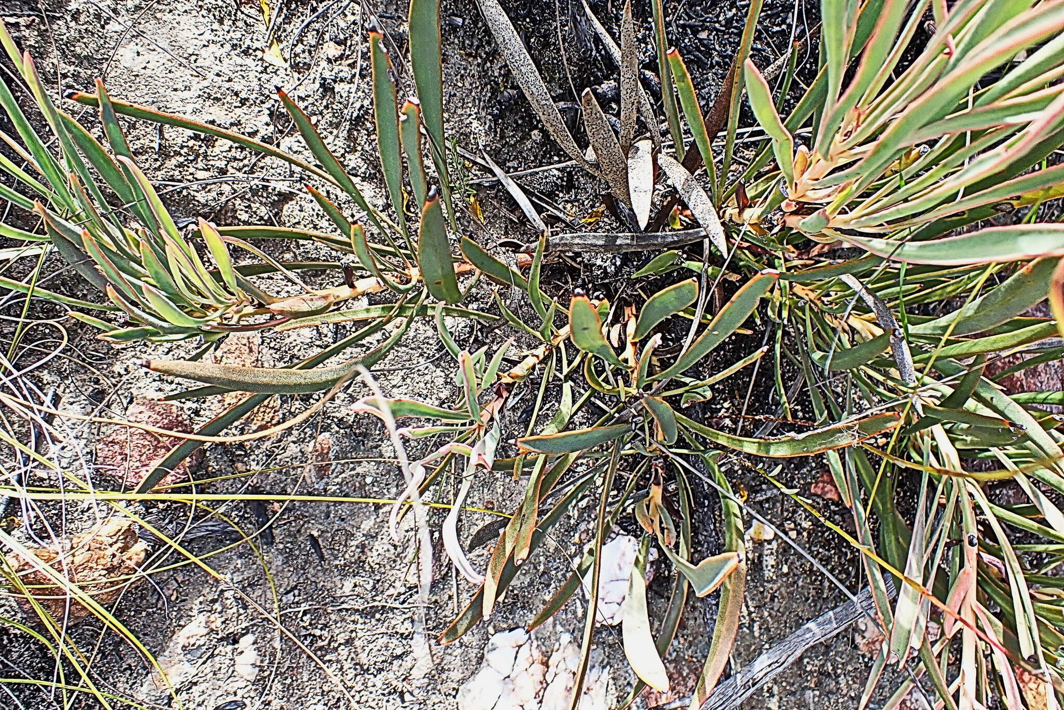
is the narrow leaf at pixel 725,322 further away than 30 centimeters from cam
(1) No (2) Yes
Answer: 2
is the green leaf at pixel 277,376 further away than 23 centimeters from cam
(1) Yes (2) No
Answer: 1
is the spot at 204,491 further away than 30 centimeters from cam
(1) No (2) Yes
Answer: 2
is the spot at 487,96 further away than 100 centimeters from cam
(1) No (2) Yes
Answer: 1
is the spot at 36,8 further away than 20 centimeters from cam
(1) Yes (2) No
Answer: 1
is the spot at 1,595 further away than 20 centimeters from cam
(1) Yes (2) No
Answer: 1
